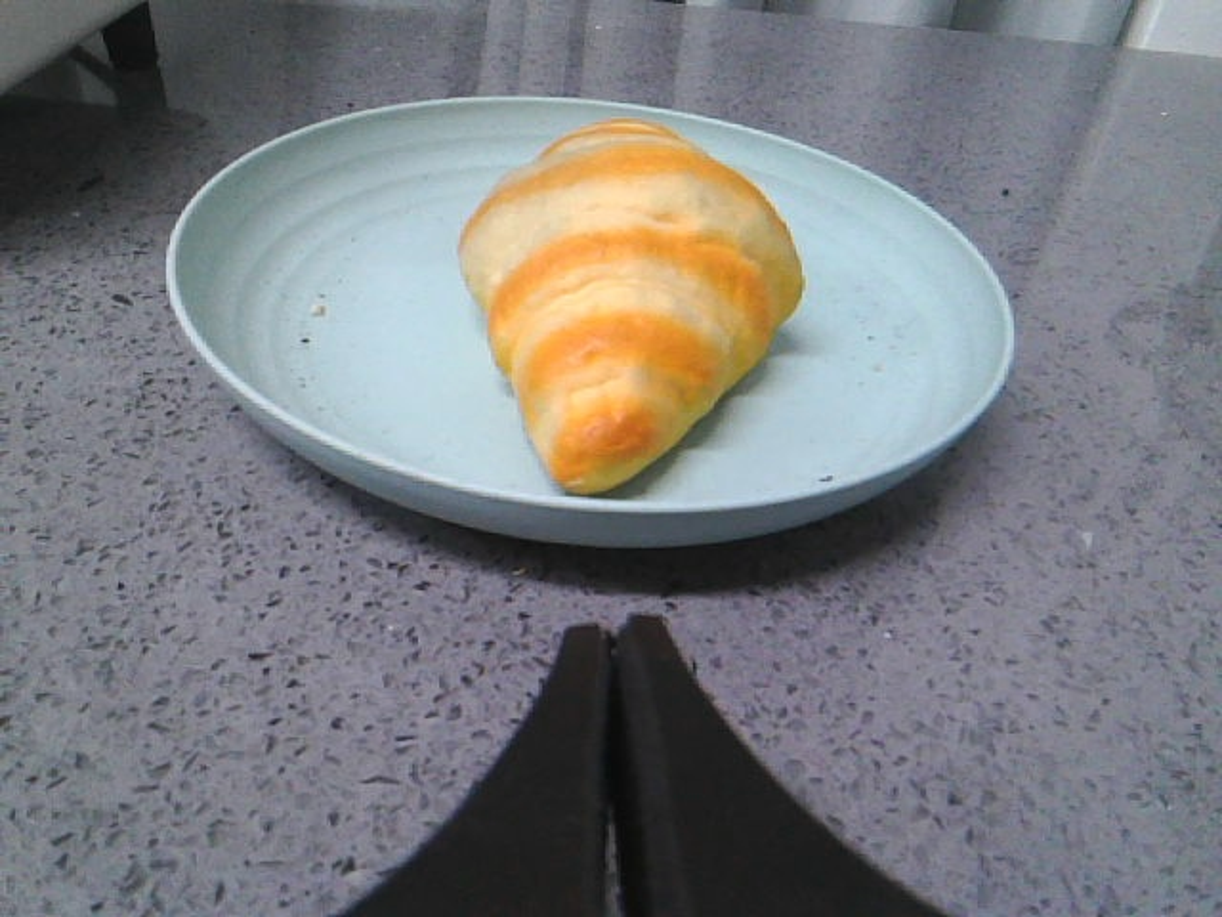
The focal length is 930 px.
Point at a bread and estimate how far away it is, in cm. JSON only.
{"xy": [629, 287], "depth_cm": 20.4}
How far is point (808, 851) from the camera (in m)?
0.07
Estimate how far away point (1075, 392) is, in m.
0.26
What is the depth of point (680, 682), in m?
0.10
